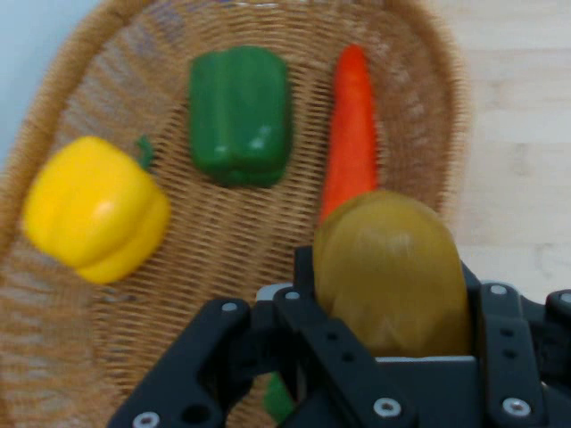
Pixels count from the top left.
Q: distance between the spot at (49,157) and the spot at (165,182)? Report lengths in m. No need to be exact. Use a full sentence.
A straight line from the spot at (49,157) to the spot at (165,182) would be 0.07 m long.
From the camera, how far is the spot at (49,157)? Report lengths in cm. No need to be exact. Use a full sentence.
The distance between the lens and the spot at (49,157) is 34 cm.
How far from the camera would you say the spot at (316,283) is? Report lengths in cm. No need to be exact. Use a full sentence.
The estimated depth of the spot at (316,283) from the camera is 16 cm.
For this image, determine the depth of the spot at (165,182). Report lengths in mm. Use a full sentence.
Measured from the camera, the spot at (165,182) is 369 mm away.
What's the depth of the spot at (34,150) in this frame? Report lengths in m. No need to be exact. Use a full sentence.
The spot at (34,150) is at a depth of 0.33 m.
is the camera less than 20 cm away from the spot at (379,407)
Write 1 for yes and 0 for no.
1
